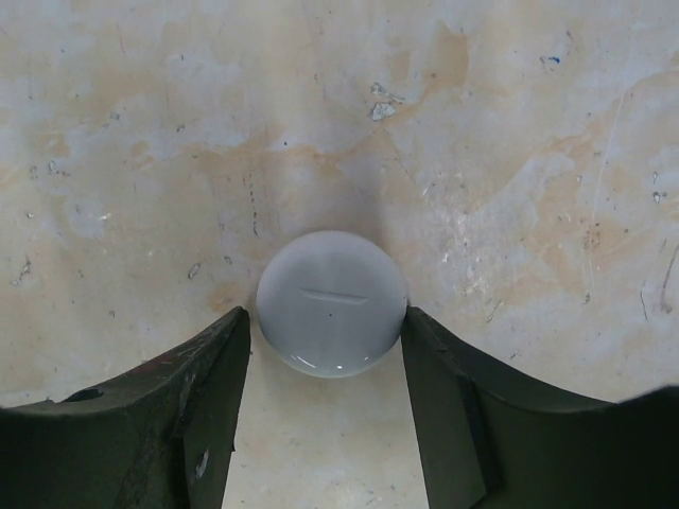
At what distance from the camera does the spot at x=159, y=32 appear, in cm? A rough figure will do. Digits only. 13
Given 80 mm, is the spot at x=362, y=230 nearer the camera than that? No
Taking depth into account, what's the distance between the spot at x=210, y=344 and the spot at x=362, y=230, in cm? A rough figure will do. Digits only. 7
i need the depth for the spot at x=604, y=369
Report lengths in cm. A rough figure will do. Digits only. 16
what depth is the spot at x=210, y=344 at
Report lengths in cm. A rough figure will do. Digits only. 11
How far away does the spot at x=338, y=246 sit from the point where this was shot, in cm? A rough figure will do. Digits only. 14
